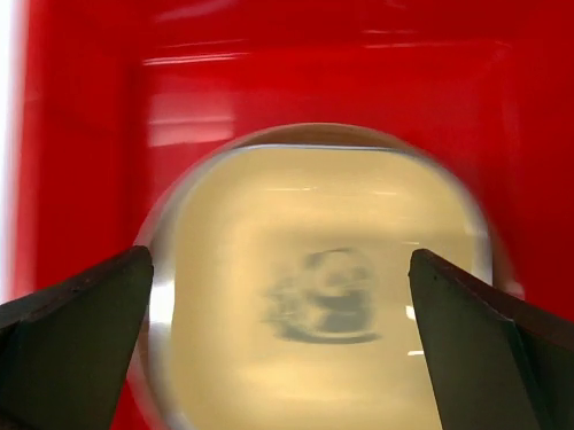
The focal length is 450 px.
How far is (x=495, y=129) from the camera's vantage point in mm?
275

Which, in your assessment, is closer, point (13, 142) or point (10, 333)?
point (10, 333)

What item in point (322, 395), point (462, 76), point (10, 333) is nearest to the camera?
point (10, 333)

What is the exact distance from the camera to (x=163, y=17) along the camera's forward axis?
0.828 feet

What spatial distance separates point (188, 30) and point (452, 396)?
241 millimetres

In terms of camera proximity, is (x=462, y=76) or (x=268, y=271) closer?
(x=268, y=271)

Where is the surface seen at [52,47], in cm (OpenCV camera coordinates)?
(-12.1, -8.6, 22.9)

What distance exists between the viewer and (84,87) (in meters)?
0.252

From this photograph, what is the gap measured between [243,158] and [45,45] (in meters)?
0.117

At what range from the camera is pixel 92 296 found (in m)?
0.108

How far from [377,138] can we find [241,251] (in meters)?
0.095

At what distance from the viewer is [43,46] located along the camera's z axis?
224mm

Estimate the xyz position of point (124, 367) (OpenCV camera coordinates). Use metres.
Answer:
(-0.046, 0.043, 0.129)

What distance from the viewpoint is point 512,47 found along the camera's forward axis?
0.273 metres

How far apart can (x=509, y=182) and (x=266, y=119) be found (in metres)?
0.155

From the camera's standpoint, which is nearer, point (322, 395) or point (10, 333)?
point (10, 333)

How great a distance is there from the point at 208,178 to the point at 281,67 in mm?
113

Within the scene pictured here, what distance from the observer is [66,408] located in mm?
98

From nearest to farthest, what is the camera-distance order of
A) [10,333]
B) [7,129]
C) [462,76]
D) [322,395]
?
[10,333], [322,395], [462,76], [7,129]

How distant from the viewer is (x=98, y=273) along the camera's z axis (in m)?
0.117

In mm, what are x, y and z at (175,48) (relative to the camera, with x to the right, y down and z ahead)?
(-71, -106, 284)

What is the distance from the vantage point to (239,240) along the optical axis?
0.223 meters

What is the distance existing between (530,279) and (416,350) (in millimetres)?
97
